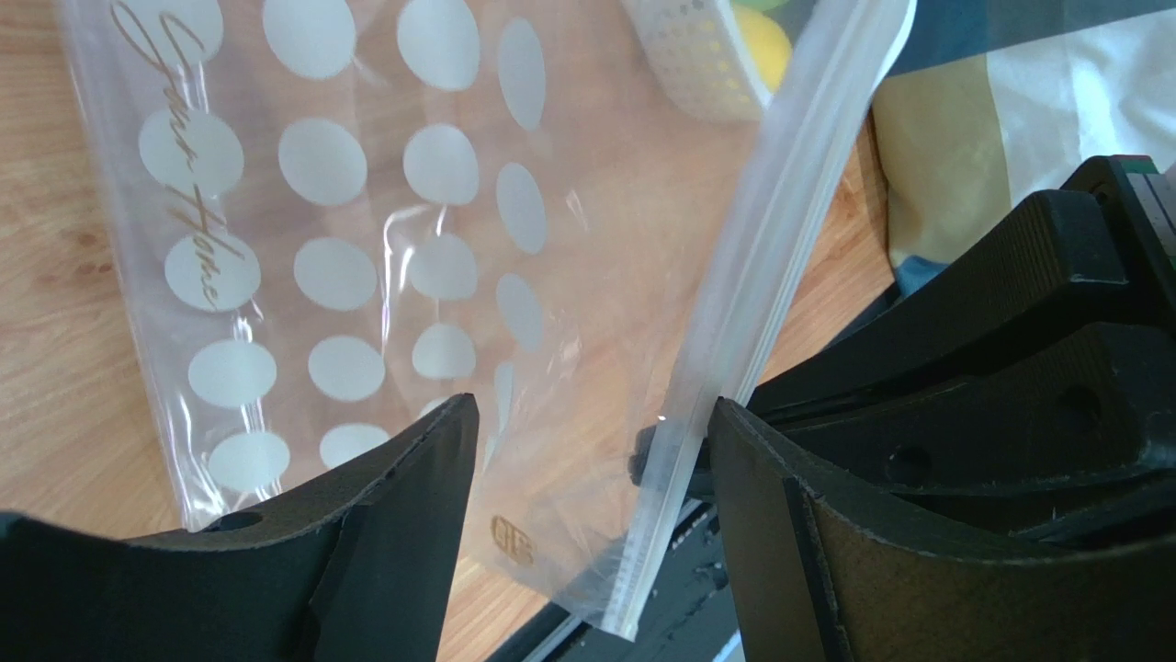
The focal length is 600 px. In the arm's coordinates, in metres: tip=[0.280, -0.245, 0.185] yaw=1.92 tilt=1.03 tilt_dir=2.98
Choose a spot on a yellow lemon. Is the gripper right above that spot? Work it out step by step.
Yellow lemon: at (765, 38)
Going straight down, the gripper lands at: (365, 364)
Offset right in the image ~ 0.210 m
Offset up in the image ~ 0.192 m
Image right, in the arm's axes = (cos(yaw), sin(yaw)) = (cos(1.92), sin(1.92)) = (-0.342, 0.940)
Image up, in the arm's axes = (-sin(yaw), cos(yaw)) = (-0.940, -0.342)
Move = offset right * image right + offset up * image up = 0.210 * (-0.342, 0.940) + 0.192 * (-0.940, -0.342) = (-0.252, 0.132) m
Goal = tip + move = (0.280, -0.245) + (-0.252, 0.132) = (0.028, -0.113) m
Distance to move = sqrt((-0.252)**2 + 0.132**2) = 0.284 m
Lined up (within 0.02 m)? 0.284 >= 0.02, so no
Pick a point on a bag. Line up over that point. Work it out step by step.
Bag: at (426, 189)
Going straight down, the gripper lands at: (365, 364)
Offset right in the image ~ 0.030 m
Offset up in the image ~ 0.087 m
Image right, in the arm's axes = (cos(yaw), sin(yaw)) = (cos(1.92), sin(1.92)) = (-0.342, 0.940)
Image up, in the arm's axes = (-sin(yaw), cos(yaw)) = (-0.940, -0.342)
Move = offset right * image right + offset up * image up = 0.030 * (-0.342, 0.940) + 0.087 * (-0.940, -0.342) = (-0.092, -0.002) m
Goal = tip + move = (0.280, -0.245) + (-0.092, -0.002) = (0.188, -0.247) m
Distance to move = sqrt((-0.092)**2 + (-0.002)**2) = 0.092 m
Already lined up (within 0.02 m)? 0.092 >= 0.02, so no
